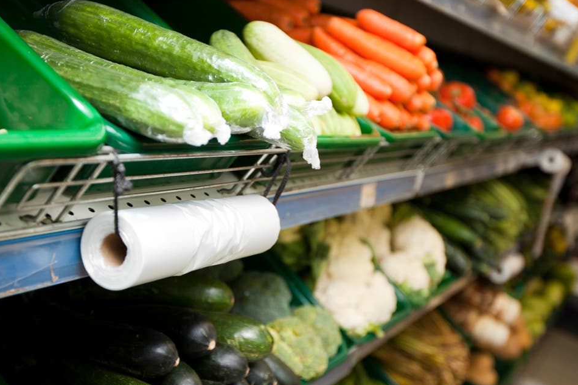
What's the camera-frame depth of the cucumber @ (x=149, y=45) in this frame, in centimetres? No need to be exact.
98 cm
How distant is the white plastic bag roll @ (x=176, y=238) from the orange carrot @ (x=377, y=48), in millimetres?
780 mm
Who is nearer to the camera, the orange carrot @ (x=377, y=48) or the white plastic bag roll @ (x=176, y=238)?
the white plastic bag roll
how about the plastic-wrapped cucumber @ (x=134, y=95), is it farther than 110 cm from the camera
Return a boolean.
false
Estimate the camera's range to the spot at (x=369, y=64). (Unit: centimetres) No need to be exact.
149 cm
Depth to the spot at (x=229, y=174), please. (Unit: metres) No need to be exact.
1.06 m
